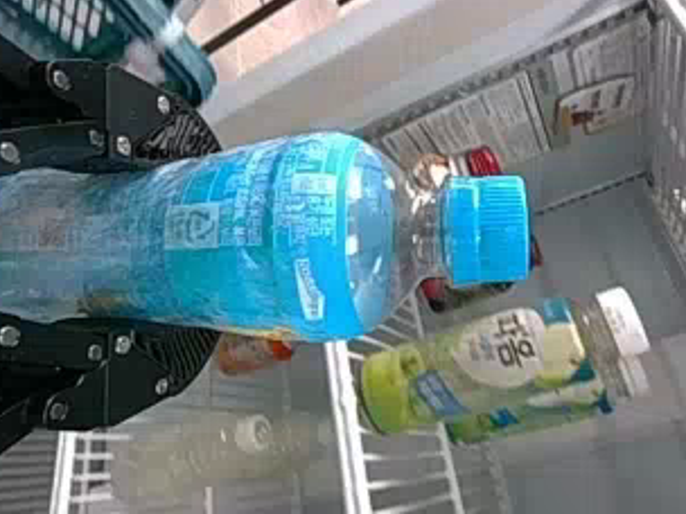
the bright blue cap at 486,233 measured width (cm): 2.4
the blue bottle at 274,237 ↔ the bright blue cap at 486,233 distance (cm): 5.8
